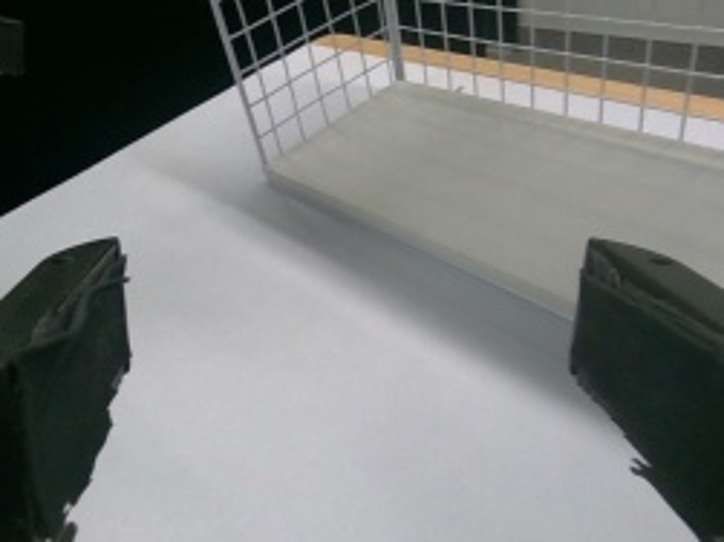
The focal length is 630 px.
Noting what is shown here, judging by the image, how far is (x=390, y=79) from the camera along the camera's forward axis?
1.779 feet

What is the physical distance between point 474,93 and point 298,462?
337 millimetres

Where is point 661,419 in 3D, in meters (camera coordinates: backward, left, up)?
(-0.085, -0.038, -0.019)

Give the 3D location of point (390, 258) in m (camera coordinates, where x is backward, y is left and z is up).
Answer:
(-0.387, -0.017, 0.008)

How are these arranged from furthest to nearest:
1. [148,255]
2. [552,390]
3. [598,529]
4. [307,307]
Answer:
[148,255] → [307,307] → [552,390] → [598,529]

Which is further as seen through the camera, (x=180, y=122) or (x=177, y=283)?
(x=180, y=122)

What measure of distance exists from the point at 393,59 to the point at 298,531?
402 millimetres

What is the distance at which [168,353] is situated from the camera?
362 millimetres

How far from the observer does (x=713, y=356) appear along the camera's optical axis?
75 mm

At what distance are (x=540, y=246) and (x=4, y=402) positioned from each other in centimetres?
31.8

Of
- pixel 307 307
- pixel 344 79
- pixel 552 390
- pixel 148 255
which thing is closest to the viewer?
pixel 552 390

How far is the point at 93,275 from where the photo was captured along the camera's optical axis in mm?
82

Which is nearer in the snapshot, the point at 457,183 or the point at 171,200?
the point at 457,183

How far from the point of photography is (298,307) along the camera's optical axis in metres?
0.371

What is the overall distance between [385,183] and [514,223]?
0.096 meters

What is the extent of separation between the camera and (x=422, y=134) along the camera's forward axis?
1.517 ft

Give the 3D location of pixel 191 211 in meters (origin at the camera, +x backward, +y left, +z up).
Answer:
(-0.468, 0.130, 0.045)

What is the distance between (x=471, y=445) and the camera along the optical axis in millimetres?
284

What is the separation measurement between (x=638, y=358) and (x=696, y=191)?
0.311 metres

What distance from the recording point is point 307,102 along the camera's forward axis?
1.844 feet

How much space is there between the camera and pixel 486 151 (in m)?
0.428

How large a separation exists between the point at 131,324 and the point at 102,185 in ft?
0.624

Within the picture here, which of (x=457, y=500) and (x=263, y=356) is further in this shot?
(x=263, y=356)
